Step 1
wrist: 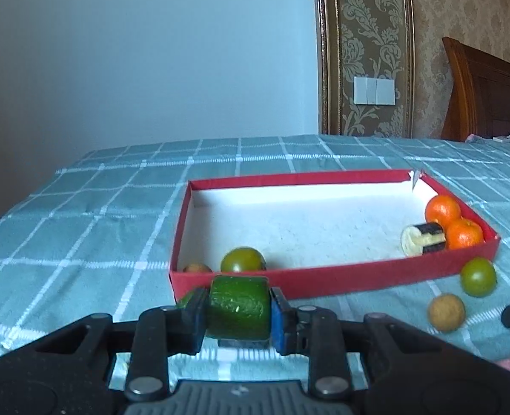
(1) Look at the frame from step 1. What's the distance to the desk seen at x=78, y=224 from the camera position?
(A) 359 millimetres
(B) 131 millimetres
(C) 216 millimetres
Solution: (A)
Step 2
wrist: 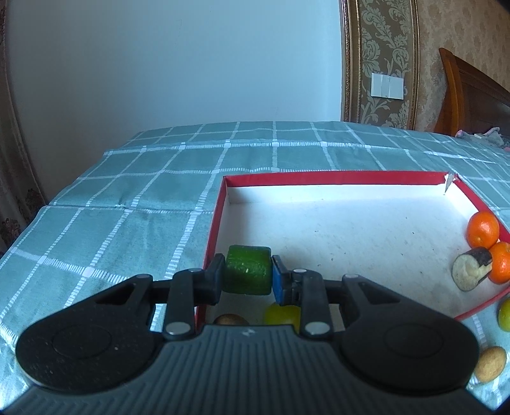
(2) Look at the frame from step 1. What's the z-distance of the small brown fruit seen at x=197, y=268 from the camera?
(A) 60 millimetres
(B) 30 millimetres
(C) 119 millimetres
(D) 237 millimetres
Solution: (D)
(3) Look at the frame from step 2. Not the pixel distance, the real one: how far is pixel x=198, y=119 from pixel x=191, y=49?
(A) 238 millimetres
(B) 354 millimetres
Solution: (A)
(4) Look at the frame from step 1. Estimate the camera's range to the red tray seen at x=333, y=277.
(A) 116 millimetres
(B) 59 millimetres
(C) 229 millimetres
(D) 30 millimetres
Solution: (C)
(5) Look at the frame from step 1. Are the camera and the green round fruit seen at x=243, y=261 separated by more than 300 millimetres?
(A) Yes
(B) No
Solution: (B)
